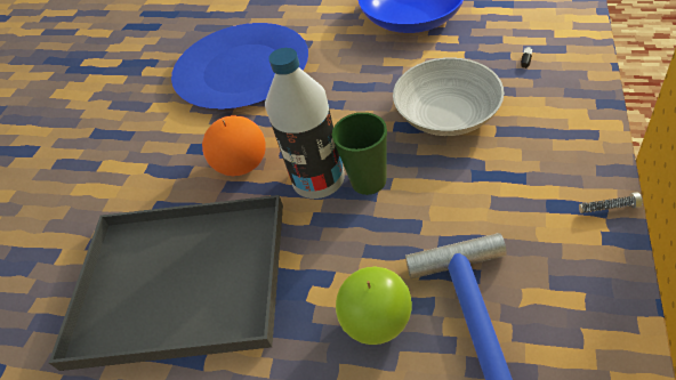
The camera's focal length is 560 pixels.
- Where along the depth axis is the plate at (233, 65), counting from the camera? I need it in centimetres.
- About 92.6 cm.
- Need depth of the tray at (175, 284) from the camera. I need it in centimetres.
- About 67.0 cm.
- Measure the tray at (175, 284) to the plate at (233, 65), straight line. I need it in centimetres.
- About 40.4 cm.
